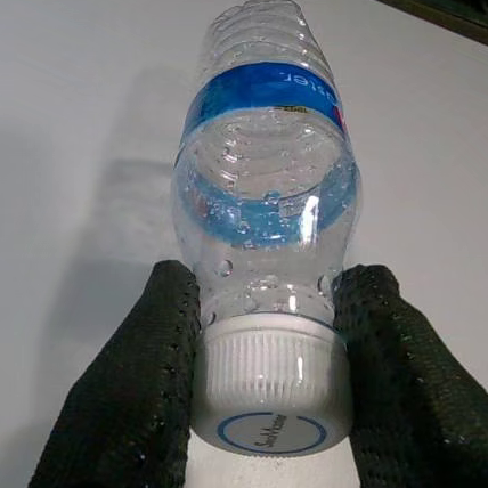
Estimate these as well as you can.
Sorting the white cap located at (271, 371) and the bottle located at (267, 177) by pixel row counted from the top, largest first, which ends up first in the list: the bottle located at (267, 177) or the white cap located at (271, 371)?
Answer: the white cap
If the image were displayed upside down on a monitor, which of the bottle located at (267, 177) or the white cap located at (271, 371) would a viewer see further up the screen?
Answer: the white cap
